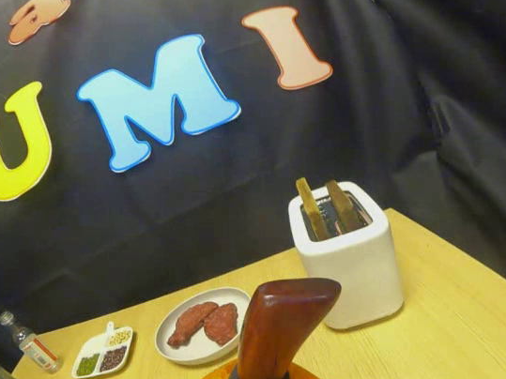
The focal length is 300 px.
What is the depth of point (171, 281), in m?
0.827
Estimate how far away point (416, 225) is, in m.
0.574
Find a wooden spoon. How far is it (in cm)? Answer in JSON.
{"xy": [275, 342], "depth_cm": 9.8}
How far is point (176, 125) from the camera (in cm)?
69.7
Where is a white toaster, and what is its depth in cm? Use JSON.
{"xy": [351, 259], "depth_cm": 34.5}
